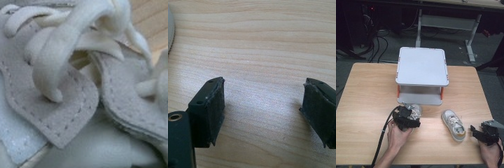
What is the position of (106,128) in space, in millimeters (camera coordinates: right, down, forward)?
(5, 10, 65)

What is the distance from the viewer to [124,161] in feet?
0.219

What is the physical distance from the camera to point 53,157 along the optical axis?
60mm

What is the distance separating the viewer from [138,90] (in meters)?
0.065

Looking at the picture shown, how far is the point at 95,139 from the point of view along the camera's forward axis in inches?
2.51

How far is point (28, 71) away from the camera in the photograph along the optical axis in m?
0.063

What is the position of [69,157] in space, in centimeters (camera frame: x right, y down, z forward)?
(-0.4, 1.7, 6.2)

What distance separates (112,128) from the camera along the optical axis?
0.214ft

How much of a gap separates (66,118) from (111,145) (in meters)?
0.014

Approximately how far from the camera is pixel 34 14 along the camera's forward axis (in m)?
0.072

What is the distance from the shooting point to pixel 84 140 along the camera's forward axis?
0.063 m

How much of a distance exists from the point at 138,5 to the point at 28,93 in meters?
0.128

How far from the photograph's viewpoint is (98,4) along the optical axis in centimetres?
5.6

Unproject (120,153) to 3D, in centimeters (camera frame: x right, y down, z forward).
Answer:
(0.8, 1.6, 6.6)

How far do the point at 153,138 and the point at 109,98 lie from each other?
0.042 feet

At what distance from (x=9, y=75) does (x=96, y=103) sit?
0.021 meters

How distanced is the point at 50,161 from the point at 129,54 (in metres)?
0.034
